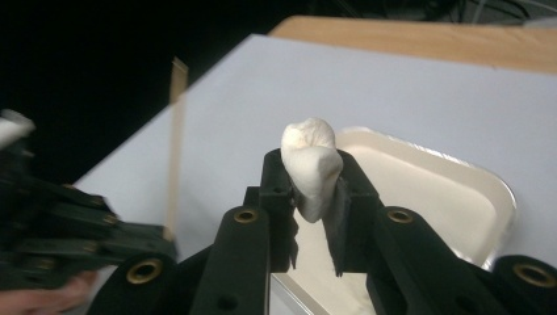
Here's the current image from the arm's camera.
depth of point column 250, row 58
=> about 48.3 cm
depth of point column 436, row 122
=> about 25.7 cm
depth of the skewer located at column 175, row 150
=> about 39.4 cm
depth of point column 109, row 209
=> about 20.0 cm
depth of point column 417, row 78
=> about 30.3 cm
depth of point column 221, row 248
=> about 6.0 cm
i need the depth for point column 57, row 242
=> about 16.7 cm
